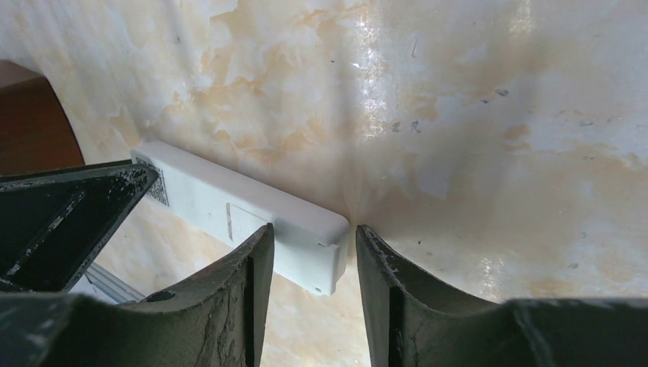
Say which is nearer to the lens: the spot at pixel (412, 336) or the spot at pixel (212, 160). Return JSON. -> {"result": "spot at pixel (412, 336)"}
How far is the spot at pixel (283, 321) located from the spot at pixel (314, 283)? Use inches. Return JSON. -> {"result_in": 3.9}
Looking at this photo, is the spot at pixel (478, 60) farther from the camera than the spot at pixel (314, 283)? Return JSON. -> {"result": false}
How much larger is the depth of the spot at pixel (283, 321) than that of the spot at pixel (562, 43)? Use inches. Return JSON. -> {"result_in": 6.2}
Could you estimate how far the spot at pixel (451, 63) is from the camera? Use inches. Return JSON. -> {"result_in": 3.8}
How much is the distance from the spot at pixel (212, 160) to the spot at pixel (412, 336)? Use inches. Return JSON. -> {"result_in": 6.2}
Estimate how far the spot at pixel (451, 63) lies from the spot at pixel (478, 60) in the physical scene. Use inches. Return JSON. -> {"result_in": 0.3}
